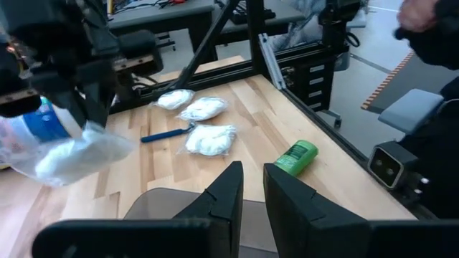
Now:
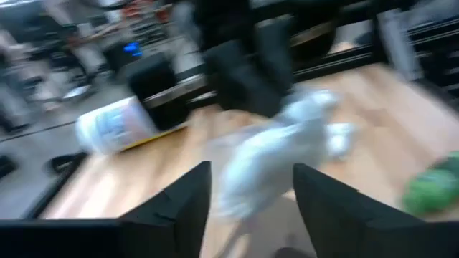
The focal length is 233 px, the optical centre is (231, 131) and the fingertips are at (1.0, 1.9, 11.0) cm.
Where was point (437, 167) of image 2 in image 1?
[286, 153]
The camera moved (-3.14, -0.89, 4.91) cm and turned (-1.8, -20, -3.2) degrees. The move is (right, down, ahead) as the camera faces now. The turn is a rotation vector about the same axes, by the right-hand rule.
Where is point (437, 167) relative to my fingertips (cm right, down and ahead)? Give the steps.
Match in image 1: (286, 153)
Lens distortion: small
Corrected for the turn = (286, 153) rotated by (1.8, 20, 3.2) degrees = (382, 155)
Disparity in x = 382 - 437 = -55 px
Pixels from centre = 382 - 231 = 151 px
Depth = (focal length * move right - pixels from centre * move ahead) / disparity = (233 * (-3.14) - 151 * 4.91) / (-55) = (-731.62 - 741.41) / (-55) = -1473.03 / (-55) = 26.8 cm
Right of the camera ~ 24.1 cm
Down from the camera ~ 4.2 cm
Offset = (right, down, depth) - fingertips = (24.1, 4.2, 26.8) - (1.0, 1.9, 11.0) = (23.1, 2.3, 15.8) cm
Would the fingertips close on that exact spot? no
